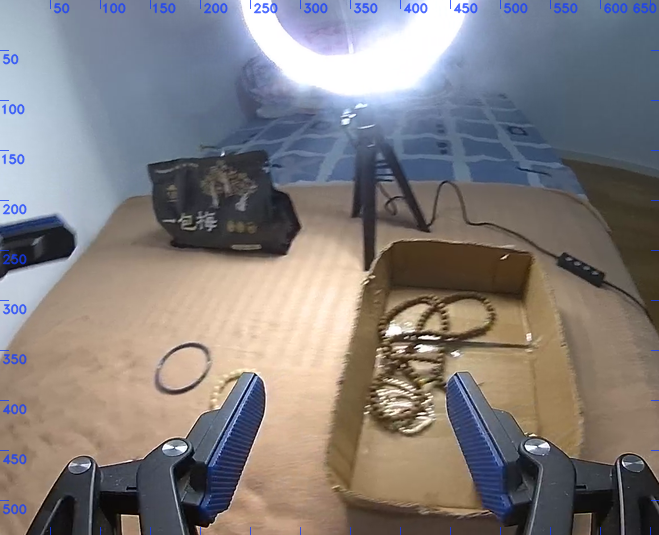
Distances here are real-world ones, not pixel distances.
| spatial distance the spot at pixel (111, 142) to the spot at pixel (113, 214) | 167 millimetres |
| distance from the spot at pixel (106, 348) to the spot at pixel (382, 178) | 561 millimetres |
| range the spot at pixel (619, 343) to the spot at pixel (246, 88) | 1247 millimetres |
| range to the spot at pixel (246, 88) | 1097 millimetres |
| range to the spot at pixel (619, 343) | 279 millimetres |
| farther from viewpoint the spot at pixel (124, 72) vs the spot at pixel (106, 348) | the spot at pixel (124, 72) |
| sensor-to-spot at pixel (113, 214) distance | 695 millimetres |
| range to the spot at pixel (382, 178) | 664 millimetres |
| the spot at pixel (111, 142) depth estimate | 661 millimetres |
